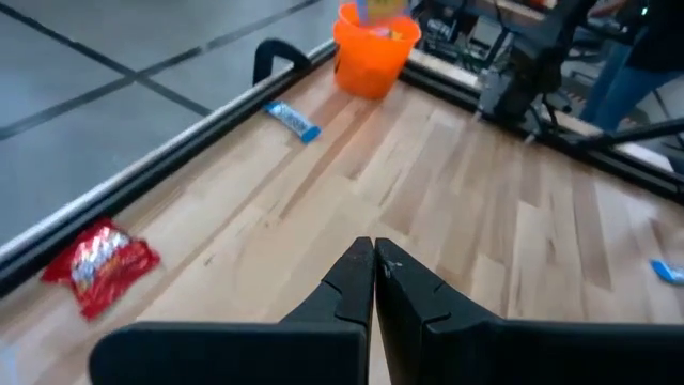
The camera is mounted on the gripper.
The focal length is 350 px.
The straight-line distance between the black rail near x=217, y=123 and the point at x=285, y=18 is 293.3 centimeters.
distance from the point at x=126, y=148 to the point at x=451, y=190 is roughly 158.1 centimeters
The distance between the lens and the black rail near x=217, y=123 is 45.8 centimeters.
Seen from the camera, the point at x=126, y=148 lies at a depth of 156.7 centimeters.
